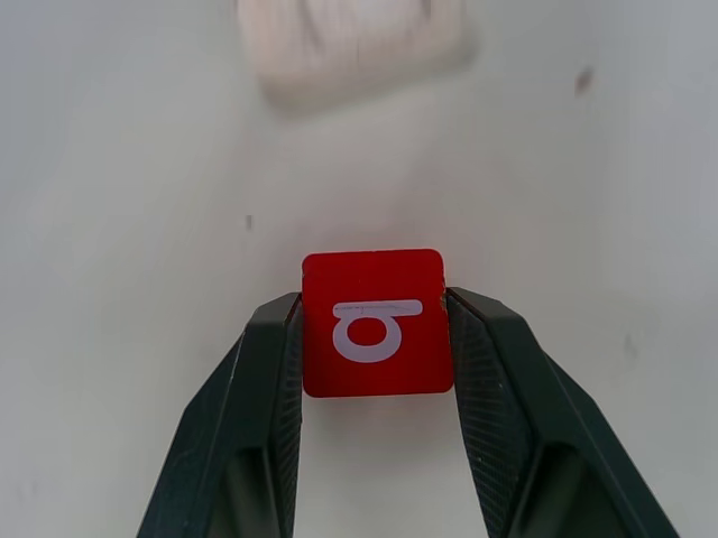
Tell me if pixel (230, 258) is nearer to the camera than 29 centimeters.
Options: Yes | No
Yes
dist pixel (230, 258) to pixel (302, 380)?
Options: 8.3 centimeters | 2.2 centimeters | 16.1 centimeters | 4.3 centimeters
4.3 centimeters
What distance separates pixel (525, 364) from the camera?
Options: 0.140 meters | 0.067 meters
0.067 meters
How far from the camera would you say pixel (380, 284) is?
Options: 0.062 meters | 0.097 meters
0.097 meters
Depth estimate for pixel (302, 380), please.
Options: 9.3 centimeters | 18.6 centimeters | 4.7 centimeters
9.3 centimeters
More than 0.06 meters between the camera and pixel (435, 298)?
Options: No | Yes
Yes
